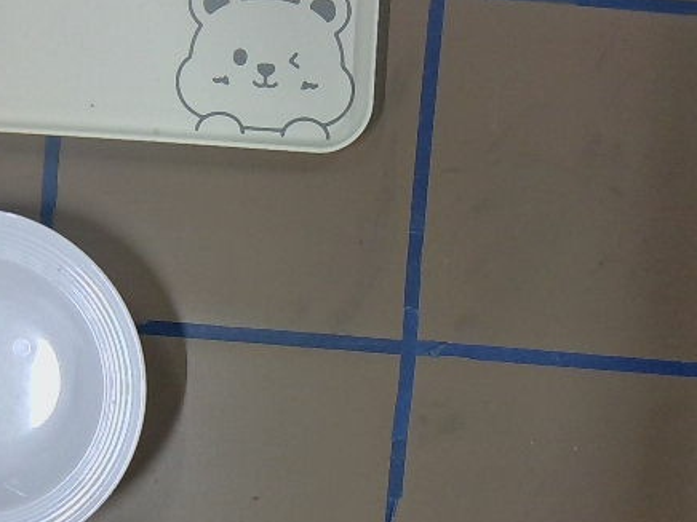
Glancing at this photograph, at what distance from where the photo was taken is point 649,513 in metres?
0.49

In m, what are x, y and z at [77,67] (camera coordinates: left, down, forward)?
(0.176, -0.126, 0.497)

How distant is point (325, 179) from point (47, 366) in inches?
8.68

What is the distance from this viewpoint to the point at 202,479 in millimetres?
495

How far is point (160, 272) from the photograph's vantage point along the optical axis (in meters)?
0.50

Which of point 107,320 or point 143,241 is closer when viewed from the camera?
point 107,320

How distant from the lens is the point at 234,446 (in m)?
0.49

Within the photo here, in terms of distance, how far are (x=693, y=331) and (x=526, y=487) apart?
0.503ft

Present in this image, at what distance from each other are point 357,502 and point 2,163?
325 millimetres

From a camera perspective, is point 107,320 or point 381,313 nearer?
point 107,320

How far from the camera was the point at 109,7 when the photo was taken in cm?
49.7

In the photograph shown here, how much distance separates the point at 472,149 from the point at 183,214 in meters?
0.20

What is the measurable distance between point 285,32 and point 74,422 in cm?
28.9

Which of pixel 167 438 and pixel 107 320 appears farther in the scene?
pixel 167 438

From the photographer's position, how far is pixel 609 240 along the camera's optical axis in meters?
0.49

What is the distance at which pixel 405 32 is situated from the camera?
496 millimetres

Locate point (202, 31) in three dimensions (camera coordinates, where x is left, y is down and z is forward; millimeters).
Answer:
(95, -149, 496)

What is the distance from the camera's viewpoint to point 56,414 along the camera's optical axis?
1.609 feet

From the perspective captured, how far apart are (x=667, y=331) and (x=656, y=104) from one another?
0.495 ft

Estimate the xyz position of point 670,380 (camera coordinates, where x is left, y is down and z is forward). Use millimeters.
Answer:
(-216, 80, 491)

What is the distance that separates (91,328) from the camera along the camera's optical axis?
1.531 ft
